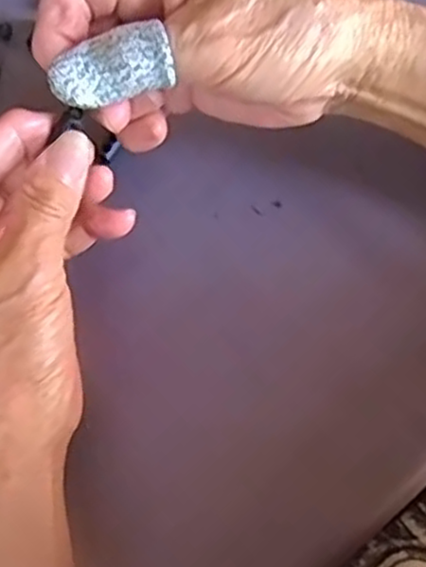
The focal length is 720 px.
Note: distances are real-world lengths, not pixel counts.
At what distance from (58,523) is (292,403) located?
112 mm

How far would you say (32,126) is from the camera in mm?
267

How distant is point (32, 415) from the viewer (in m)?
0.242

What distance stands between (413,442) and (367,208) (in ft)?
0.351

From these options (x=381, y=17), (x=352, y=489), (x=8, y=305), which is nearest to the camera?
(x=8, y=305)

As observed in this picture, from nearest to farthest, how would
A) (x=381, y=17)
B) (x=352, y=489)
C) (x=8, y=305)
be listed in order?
1. (x=8, y=305)
2. (x=381, y=17)
3. (x=352, y=489)

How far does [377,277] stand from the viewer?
0.327 meters

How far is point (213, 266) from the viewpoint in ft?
1.075

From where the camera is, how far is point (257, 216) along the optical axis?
338 mm

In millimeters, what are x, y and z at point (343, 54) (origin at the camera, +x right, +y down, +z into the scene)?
(47, -84, 267)

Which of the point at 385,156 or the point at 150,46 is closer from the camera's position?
the point at 150,46

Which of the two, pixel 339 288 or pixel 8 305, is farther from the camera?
pixel 339 288

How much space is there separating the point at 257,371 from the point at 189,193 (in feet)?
0.290

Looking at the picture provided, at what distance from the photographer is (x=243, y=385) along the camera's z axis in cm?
31.3

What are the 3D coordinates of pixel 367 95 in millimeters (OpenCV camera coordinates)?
(61, -74, 288)

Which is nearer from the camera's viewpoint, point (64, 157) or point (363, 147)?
point (64, 157)

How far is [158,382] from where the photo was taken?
0.311 m

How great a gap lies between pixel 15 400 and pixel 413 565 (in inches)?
7.42

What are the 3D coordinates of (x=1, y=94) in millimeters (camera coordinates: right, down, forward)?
(-105, -93, 354)

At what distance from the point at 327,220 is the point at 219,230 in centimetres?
5.0

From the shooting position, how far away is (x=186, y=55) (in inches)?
9.99

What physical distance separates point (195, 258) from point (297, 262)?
0.047m

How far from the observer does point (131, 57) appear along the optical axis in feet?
0.829
